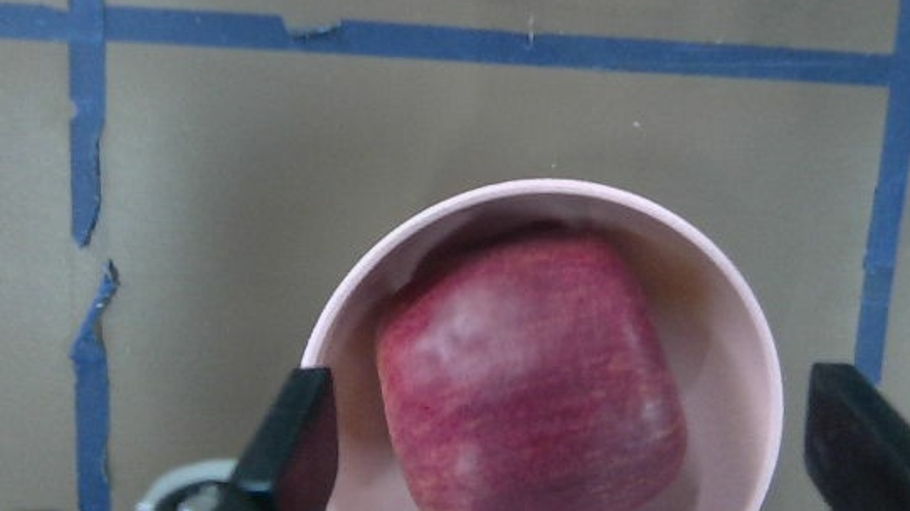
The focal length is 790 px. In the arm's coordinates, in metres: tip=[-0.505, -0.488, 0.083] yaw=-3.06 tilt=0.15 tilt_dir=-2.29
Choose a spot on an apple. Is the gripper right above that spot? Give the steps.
Apple: at (537, 419)
Going straight down, the gripper lands at: (555, 364)
Error right in the picture ≈ -0.005 m
Error up in the picture ≈ -0.012 m
Picture right, in the arm's axes = (cos(yaw), sin(yaw)) = (cos(-3.06), sin(-3.06)) = (-0.997, -0.082)
Picture up, in the arm's axes = (-sin(yaw), cos(yaw)) = (0.082, -0.997)
Move = error right × picture right + error up × picture up = -0.005 × (-0.997, -0.082) + (-0.012) × (0.082, -0.997) = (0.004, 0.012) m
Target = tip + move = (-0.505, -0.488) + (0.004, 0.012) = (-0.501, -0.476) m
Length of the move = √(0.004² + 0.012²) = 0.013 m
Lined up (within 0.02 m)? 0.013 < 0.02, so yes
